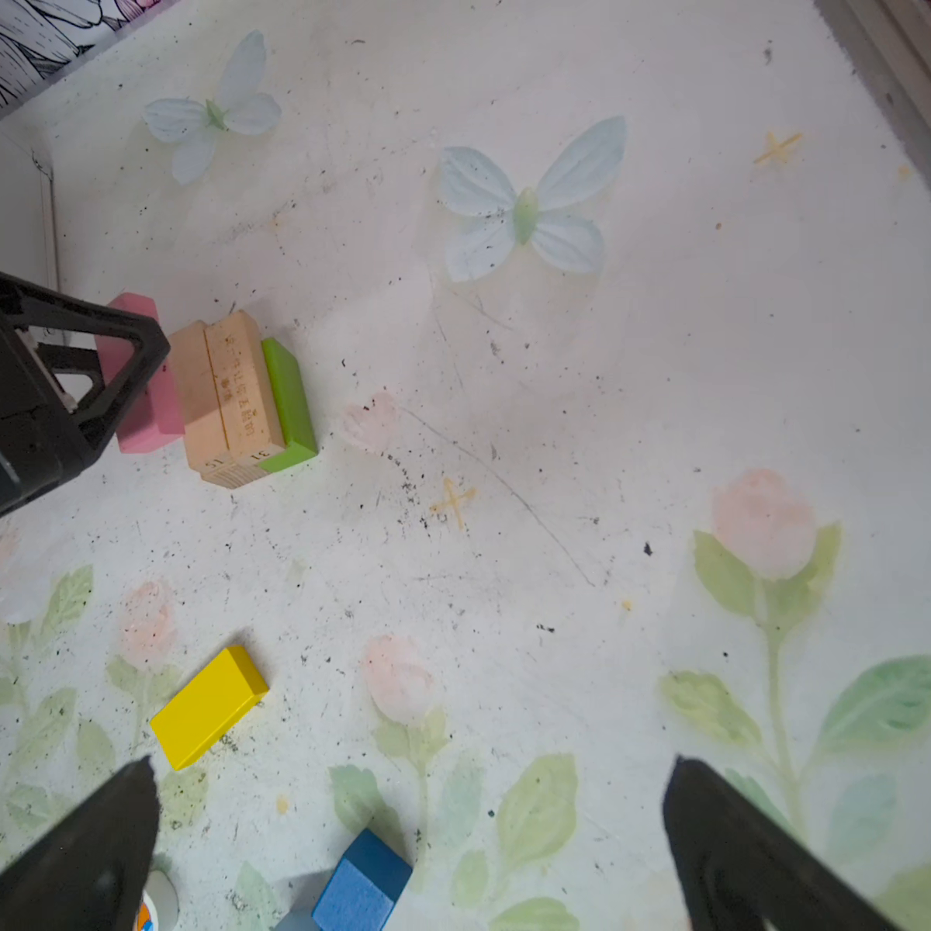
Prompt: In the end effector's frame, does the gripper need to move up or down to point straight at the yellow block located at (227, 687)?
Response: down

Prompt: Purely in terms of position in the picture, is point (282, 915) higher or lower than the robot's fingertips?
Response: Lower

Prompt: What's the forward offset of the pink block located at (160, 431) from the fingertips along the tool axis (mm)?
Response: 164

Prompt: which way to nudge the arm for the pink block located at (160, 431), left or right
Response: left

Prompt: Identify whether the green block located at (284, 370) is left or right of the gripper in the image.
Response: left

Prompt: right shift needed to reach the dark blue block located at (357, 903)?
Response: No

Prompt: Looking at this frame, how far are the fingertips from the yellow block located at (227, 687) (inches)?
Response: 8.3

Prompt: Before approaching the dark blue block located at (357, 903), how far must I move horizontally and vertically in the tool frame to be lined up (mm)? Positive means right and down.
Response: -22, 163

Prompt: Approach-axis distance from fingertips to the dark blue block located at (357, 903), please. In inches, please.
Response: 2.6

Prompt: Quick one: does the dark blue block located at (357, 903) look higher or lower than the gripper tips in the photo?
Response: Lower

